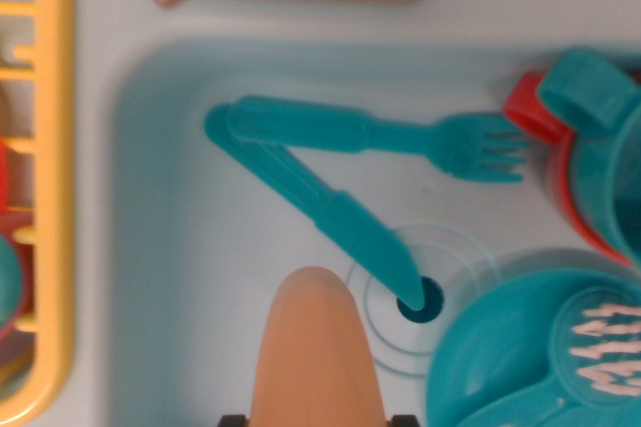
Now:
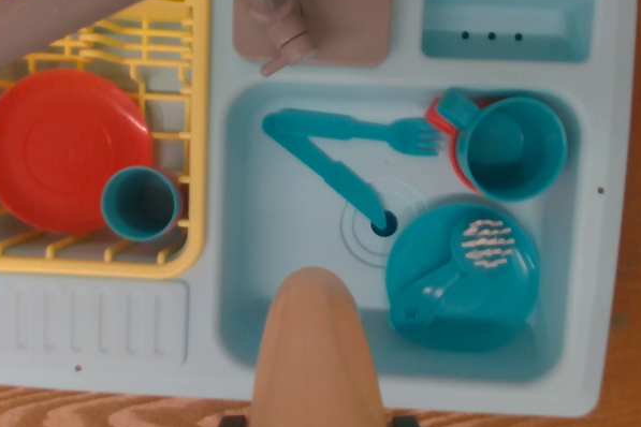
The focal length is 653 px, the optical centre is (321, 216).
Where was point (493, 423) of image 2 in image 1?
out of view
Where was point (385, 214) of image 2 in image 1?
[423, 283]
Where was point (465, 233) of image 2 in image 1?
[578, 330]
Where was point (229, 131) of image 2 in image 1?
[122, 137]
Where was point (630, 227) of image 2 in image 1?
out of view
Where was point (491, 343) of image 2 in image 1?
out of view
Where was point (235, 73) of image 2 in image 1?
[127, 18]
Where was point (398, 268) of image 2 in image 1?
[449, 384]
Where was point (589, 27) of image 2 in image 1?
out of view
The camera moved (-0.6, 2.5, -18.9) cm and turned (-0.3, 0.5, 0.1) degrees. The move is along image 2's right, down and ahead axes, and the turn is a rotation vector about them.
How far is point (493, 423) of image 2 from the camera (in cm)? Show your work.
In image 1: out of view, so can't triangulate
Depth ~ 49.3 cm
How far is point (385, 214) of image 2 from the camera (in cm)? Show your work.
In image 1: (423, 283)
Lens distortion: small
Corrected for the turn = (423, 283) rotated by (0.3, -0.5, -0.1) degrees = (417, 279)
Disparity in y = 279 - 214 = 65 px
Pixels from centre = 279 - 216 = 63 px
Depth = (focal length * move down - pixels from centre * move ahead) / disparity = (653 * 2.5 - 63 * (-18.9)) / 65 = (1632.5 - (-1190.7)) / 65 = 2823.2 / 65 = 43.4 cm
